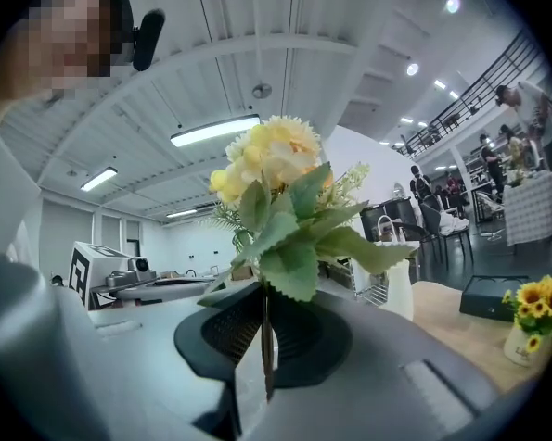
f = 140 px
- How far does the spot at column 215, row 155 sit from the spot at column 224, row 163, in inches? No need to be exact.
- 9 inches
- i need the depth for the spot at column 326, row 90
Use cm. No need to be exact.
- I'd estimate 141 centimetres.
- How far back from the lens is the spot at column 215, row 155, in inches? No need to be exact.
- It's 93 inches away.
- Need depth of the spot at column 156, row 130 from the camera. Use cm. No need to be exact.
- The spot at column 156, row 130 sits about 135 centimetres away.
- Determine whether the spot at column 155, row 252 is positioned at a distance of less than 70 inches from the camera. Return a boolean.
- false
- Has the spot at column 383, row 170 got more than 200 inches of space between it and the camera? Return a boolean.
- false
